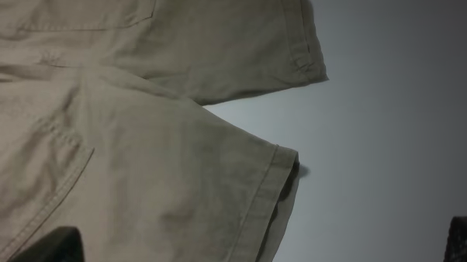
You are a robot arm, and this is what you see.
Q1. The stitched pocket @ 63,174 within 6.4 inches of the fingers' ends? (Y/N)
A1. N.

